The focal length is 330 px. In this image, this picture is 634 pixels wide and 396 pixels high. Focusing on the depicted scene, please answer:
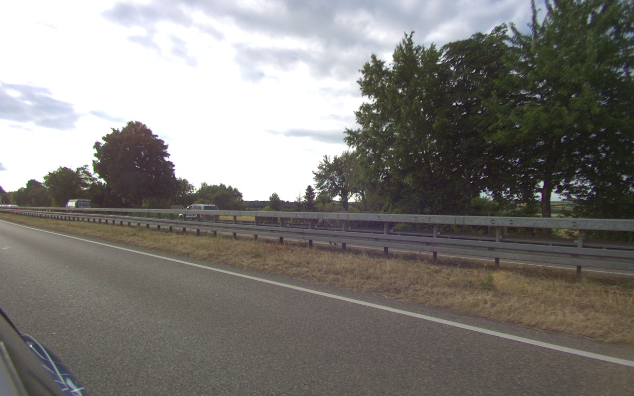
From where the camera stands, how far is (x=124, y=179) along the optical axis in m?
44.9

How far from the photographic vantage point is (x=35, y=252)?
33.9 ft

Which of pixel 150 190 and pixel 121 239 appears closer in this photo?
pixel 121 239

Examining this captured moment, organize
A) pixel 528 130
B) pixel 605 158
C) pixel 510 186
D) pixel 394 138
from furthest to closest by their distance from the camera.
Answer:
pixel 394 138 > pixel 510 186 > pixel 605 158 > pixel 528 130

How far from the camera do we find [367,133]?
65.0 feet

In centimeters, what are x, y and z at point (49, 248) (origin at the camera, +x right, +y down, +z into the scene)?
(-884, 169, 1110)

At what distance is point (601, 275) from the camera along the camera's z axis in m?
6.37

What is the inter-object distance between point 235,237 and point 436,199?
40.2ft

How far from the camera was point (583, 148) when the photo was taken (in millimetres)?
13983

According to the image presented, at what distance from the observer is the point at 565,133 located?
12.7 metres

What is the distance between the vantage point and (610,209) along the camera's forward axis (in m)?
14.5

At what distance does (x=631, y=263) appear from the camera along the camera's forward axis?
209 inches

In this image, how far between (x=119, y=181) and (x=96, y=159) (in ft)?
18.7

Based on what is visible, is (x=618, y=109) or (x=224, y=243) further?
(x=618, y=109)

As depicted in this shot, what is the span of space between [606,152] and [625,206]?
7.85ft

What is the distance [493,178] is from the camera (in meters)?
19.4

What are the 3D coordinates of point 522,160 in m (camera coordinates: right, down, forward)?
(10.86, -1.85, 16.98)

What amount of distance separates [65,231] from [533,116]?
22651mm

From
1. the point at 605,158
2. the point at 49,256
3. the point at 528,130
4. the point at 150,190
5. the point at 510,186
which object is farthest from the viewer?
the point at 150,190

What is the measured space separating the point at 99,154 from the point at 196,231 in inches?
1629

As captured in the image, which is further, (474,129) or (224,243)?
(474,129)

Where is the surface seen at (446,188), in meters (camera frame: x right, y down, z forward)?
(7.88, -0.49, 19.30)

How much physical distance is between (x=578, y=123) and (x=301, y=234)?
11.2 m
